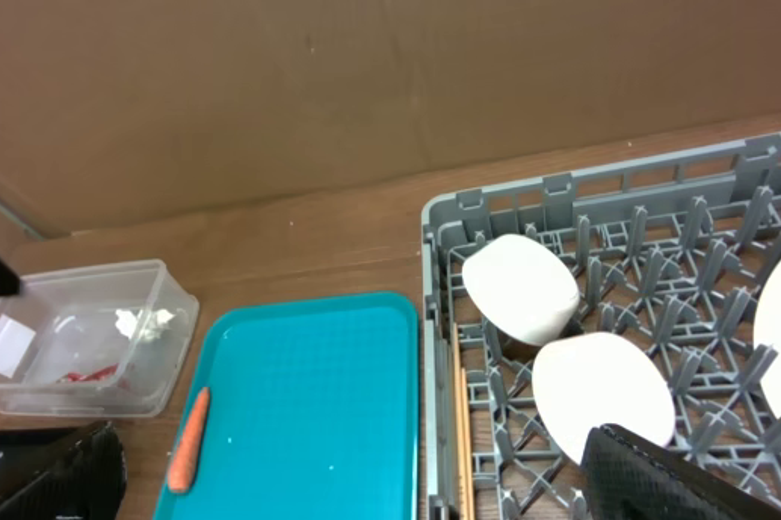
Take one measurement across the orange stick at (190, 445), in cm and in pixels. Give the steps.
Actual size ≈ 12.4 cm
Endpoints: (175, 492), (209, 390)
Size in the image = √((209 − 175)² + (492 − 390)²) = 108 px
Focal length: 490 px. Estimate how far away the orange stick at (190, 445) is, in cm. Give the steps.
Distance from the camera = focal length × actual size / size in the image = 490 × 12.4 / 108 = 56.3 cm
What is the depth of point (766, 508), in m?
0.062
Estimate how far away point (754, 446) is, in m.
0.401
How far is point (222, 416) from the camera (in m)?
0.616
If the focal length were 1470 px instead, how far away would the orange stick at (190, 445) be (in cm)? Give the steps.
Distance from the camera = focal length × actual size / size in the image = 1470 × 12.4 / 108 = 168.8 cm
